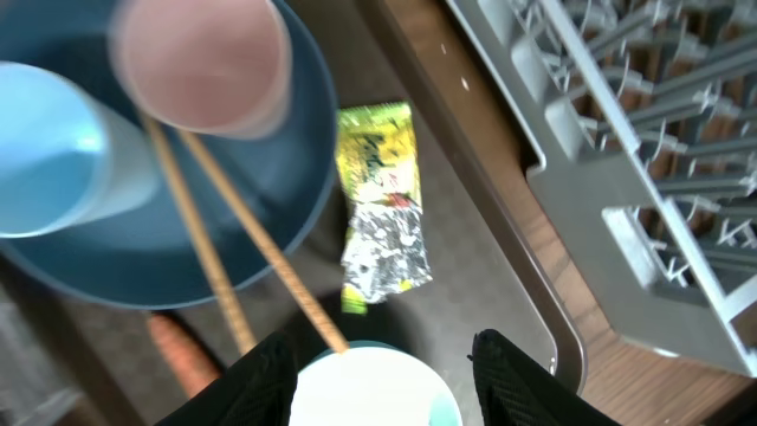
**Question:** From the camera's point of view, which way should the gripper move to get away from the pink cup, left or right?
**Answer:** right

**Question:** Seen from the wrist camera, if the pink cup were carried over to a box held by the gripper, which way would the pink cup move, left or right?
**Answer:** right

